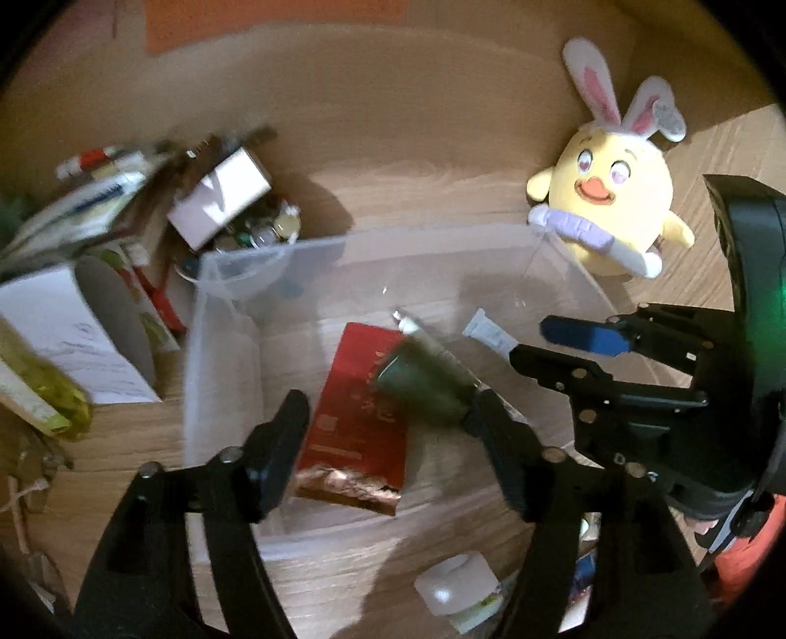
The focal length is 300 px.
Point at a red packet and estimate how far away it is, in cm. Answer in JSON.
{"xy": [353, 458], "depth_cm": 14.4}
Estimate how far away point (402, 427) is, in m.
0.170
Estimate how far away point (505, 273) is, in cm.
25.2
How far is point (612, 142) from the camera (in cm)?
20.8
